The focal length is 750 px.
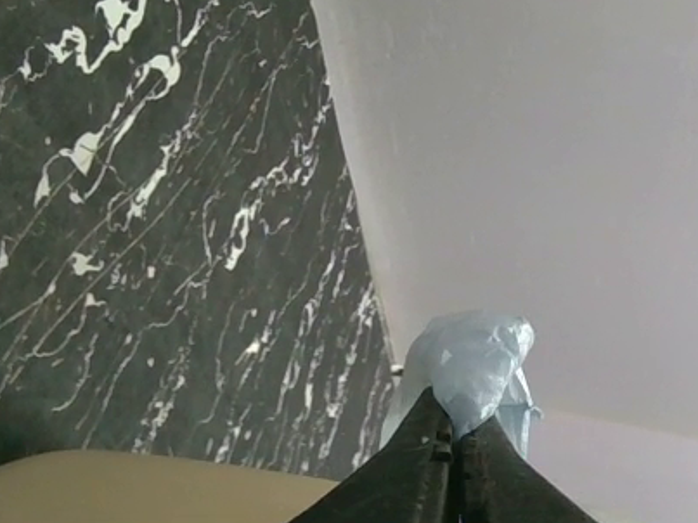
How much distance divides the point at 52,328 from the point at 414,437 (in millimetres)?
261

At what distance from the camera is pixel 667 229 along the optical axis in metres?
0.652

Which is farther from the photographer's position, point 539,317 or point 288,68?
point 539,317

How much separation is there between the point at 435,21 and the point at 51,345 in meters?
0.371

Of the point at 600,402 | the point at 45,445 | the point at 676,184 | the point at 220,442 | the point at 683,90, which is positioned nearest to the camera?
the point at 45,445

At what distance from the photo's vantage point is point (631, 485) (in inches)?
35.40

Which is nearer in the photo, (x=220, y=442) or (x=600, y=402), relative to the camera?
(x=220, y=442)

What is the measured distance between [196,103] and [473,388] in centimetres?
32.7

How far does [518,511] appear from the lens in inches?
3.24

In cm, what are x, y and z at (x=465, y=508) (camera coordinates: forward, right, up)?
(8.8, 1.4, -3.0)

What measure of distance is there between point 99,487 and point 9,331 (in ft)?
0.232

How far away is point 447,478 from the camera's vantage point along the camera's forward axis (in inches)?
3.84

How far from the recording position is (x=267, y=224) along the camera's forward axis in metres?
0.533

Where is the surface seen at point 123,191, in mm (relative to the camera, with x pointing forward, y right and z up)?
(371, -102, 32)

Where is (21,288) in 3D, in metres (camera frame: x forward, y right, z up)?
(0.316, -0.126, -0.011)

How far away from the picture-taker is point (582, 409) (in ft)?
3.095

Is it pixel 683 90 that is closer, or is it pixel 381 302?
pixel 683 90

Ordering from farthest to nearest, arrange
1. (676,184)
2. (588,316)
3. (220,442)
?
(588,316) → (676,184) → (220,442)

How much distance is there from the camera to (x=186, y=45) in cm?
40.6

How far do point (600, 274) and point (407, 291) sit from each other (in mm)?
227

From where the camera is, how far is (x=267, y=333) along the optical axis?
1.826 ft

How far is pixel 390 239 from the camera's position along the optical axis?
791 millimetres

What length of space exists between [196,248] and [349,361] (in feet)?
1.142
